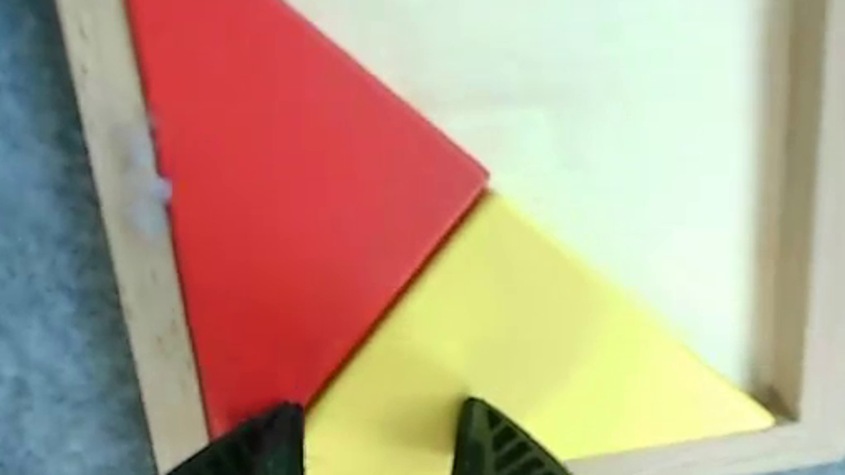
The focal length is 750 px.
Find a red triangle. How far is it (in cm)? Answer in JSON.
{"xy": [318, 191], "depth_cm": 11.0}
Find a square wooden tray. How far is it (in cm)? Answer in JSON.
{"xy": [816, 252], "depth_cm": 12.2}
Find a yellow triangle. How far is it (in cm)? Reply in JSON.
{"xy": [506, 320], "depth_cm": 11.9}
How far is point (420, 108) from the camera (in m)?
0.115
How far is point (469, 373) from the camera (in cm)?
12.1
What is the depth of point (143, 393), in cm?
11.9
